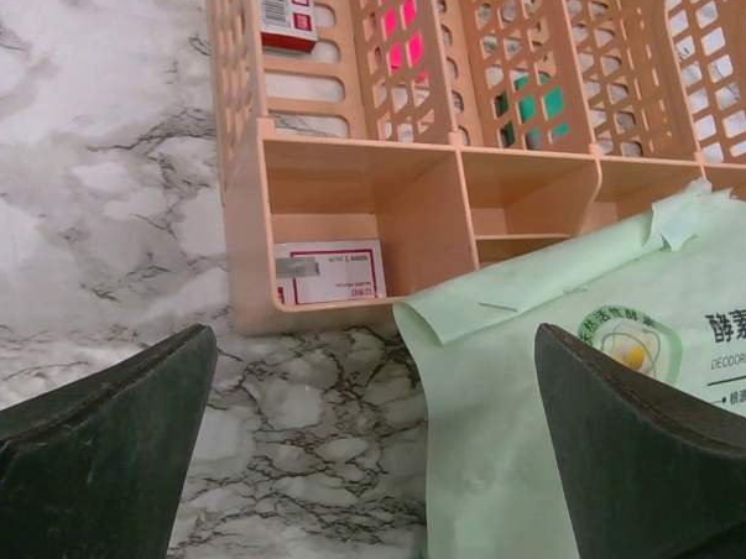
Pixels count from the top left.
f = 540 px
In image coordinates, the gripper lies on the following side of the bag near (720, 290): left.
The side of the image the bag near (720, 290) must move toward to reach the box near (330, 271) is the left.
